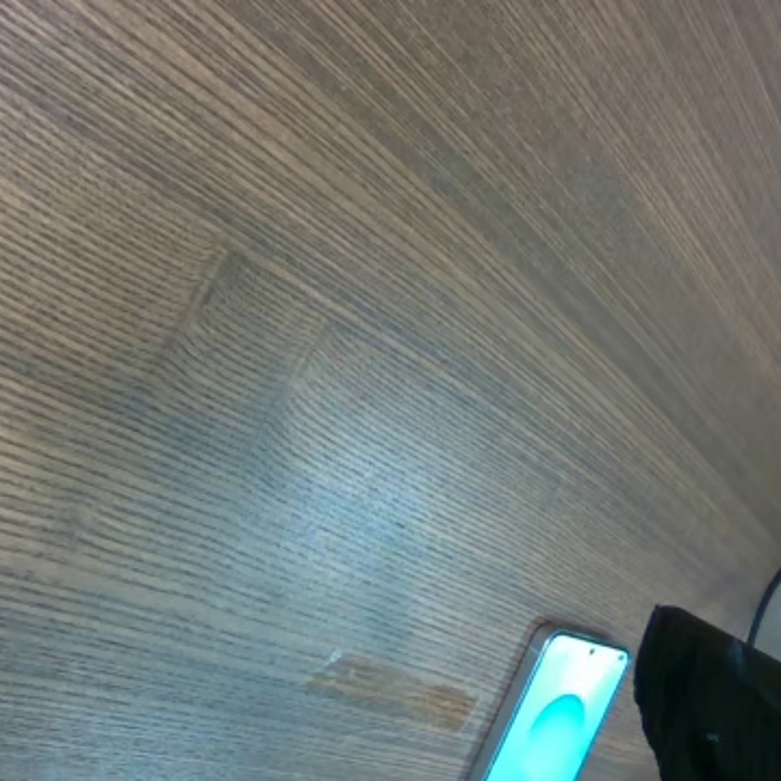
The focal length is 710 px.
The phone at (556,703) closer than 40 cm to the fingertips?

yes

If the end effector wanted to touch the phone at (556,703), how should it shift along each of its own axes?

10.5 cm to the right, 17.7 cm down and 13.8 cm forward

